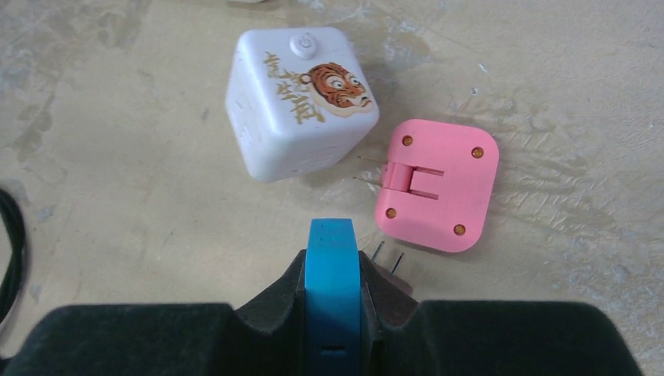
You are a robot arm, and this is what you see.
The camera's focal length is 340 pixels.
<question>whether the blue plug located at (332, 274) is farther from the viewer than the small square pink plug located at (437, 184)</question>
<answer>no</answer>
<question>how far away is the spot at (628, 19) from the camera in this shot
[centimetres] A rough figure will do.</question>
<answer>16</answer>
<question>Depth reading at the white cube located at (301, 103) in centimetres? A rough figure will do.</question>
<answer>14</answer>
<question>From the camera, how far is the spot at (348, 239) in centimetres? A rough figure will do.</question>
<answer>12</answer>
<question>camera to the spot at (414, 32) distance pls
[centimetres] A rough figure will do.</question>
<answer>20</answer>
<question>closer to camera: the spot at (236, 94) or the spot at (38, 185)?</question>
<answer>spot at (236, 94)</answer>
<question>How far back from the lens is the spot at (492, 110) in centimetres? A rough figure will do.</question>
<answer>18</answer>
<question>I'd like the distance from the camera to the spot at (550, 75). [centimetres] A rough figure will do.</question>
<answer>17</answer>
